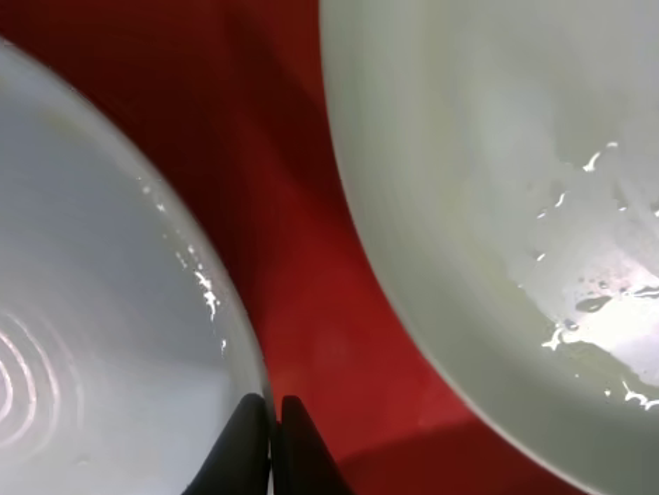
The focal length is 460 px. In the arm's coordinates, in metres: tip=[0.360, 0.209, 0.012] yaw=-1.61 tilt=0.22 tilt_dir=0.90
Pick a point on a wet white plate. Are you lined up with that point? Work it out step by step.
Wet white plate: pixel (44, 366)
Going straight down, the gripper lands at: (281, 374)
Offset right in the image ≈ -0.064 m
Offset up in the image ≈ -0.005 m
Image right, in the arm's axes = (cos(yaw), sin(yaw)) = (cos(-1.61), sin(-1.61)) = (-0.039, -0.999)
Image up, in the arm's axes = (-sin(yaw), cos(yaw)) = (0.999, -0.039)
Move = offset right · image right + offset up · image up = -0.064 · (-0.039, -0.999) + (-0.005) · (0.999, -0.039) = (-0.002, 0.064) m
Target = tip + move = (0.360, 0.209) + (-0.002, 0.064) = (0.358, 0.273) m
Distance to move = √((-0.002)² + 0.064²) = 0.064 m
Lined up (within 0.02 m)? 0.064 ≥ 0.02, so no
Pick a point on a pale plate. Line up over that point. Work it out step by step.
Pale plate: pixel (527, 131)
Going straight down, the gripper lands at: (281, 374)
Offset right in the image ≈ 0.046 m
Offset up in the image ≈ 0.058 m
Image right, in the arm's axes = (cos(yaw), sin(yaw)) = (cos(-1.61), sin(-1.61)) = (-0.039, -0.999)
Image up, in the arm's axes = (-sin(yaw), cos(yaw)) = (0.999, -0.039)
Move = offset right · image right + offset up · image up = 0.046 · (-0.039, -0.999) + 0.058 · (0.999, -0.039) = (0.056, -0.048) m
Target = tip + move = (0.360, 0.209) + (0.056, -0.048) = (0.416, 0.161) m
Distance to move = √(0.056² + (-0.048)²) = 0.074 m
Already lined up (within 0.02 m)? 0.074 ≥ 0.02, so no
